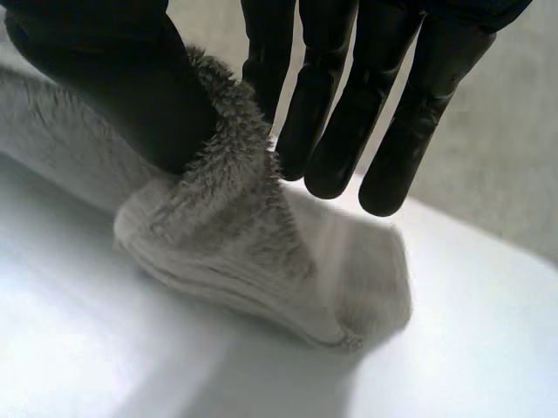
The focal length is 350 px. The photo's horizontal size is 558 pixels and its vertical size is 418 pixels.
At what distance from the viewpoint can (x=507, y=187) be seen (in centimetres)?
57.2

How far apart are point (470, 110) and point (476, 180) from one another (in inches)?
4.72

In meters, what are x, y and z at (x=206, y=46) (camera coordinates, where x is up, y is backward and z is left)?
(0.325, -0.695, 0.142)

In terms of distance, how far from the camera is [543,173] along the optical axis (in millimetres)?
547

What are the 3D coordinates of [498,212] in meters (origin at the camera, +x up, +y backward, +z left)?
(-0.010, -0.588, -0.384)

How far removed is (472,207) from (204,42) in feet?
1.976

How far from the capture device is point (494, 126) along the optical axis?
0.553 meters

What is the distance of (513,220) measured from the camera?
1.913 feet

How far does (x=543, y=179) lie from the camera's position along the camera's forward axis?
1.803ft

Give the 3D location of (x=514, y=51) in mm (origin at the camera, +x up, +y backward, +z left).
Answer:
(234, -515, -362)

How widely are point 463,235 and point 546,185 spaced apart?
0.616ft

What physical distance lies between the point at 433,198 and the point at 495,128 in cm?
14.9

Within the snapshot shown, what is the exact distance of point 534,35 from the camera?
1.643 feet

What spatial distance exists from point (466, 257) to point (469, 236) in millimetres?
89

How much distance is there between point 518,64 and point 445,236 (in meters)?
0.292

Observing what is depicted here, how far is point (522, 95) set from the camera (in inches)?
20.75

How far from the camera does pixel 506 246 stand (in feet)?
1.708

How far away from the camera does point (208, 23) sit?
2.229 ft
